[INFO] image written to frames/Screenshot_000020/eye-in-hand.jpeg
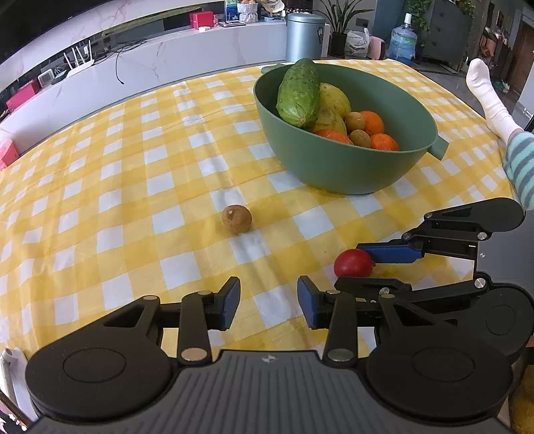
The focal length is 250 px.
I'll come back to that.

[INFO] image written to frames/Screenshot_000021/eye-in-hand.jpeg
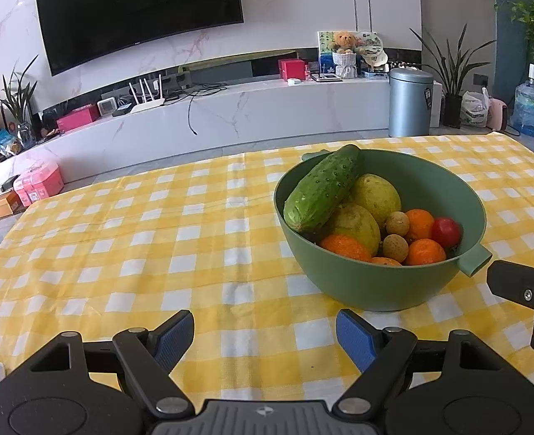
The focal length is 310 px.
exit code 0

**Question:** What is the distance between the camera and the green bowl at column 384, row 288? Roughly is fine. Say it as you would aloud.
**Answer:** Twenty centimetres.

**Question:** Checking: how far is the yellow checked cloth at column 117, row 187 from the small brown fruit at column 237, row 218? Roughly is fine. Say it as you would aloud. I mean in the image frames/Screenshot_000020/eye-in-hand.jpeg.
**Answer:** Sixteen centimetres.

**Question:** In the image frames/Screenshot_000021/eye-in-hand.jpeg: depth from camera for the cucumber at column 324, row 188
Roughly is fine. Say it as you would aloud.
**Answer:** Twenty-four centimetres.

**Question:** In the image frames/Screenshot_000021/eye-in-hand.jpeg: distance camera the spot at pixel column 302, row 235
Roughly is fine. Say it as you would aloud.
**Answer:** Twenty-three centimetres.

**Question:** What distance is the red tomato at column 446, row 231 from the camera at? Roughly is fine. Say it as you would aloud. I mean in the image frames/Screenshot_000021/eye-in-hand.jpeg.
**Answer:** Twenty-six centimetres.

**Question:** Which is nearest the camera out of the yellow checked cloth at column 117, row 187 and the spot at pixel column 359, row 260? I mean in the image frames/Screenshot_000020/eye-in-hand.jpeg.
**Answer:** The spot at pixel column 359, row 260.

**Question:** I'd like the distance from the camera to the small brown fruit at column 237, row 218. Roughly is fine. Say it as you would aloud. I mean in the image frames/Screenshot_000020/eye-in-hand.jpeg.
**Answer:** Twenty centimetres.

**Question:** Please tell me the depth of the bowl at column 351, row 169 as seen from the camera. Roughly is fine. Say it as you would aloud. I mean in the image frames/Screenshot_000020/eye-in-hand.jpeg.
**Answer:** Nineteen centimetres.

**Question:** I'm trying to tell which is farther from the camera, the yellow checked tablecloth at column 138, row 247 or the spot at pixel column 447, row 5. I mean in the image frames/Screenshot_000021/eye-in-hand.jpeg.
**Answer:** The spot at pixel column 447, row 5.

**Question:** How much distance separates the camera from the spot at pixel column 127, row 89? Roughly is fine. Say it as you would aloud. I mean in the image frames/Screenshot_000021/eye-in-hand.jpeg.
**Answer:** One hundred sixty-seven centimetres.

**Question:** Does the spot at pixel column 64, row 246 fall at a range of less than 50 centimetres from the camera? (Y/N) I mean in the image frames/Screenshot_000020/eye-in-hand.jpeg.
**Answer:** Y.

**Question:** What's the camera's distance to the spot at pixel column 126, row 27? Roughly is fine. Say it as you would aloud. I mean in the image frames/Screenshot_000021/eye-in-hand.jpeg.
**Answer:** One hundred thirty-eight centimetres.

